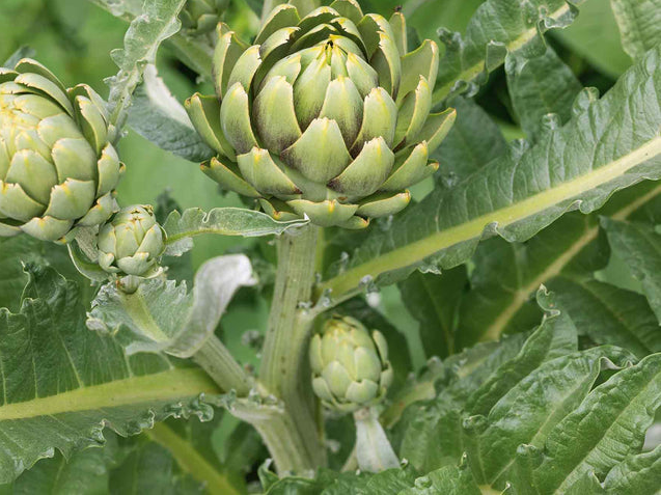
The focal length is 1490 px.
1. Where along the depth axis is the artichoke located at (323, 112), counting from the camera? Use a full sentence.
The estimated depth of the artichoke located at (323, 112) from the camera is 573 mm.
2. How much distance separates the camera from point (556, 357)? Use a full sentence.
Relative to the camera, point (556, 357) sits at a depth of 631 mm.
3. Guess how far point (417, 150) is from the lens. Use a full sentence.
Judging by eye, point (417, 150) is 578 mm from the camera.
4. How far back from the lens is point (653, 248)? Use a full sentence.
The distance between the lens and point (653, 248) is 680 mm.
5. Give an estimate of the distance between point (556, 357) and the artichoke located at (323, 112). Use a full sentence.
The vector from point (556, 357) to the artichoke located at (323, 112) has a length of 157 mm.
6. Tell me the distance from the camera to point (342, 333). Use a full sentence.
Point (342, 333) has a depth from the camera of 665 mm.
